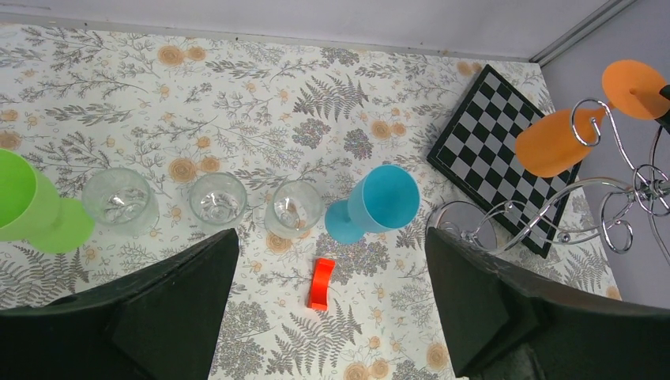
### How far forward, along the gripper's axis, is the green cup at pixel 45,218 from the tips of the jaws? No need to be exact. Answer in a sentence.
I'd say 119 mm.

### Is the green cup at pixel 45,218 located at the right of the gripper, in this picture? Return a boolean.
false

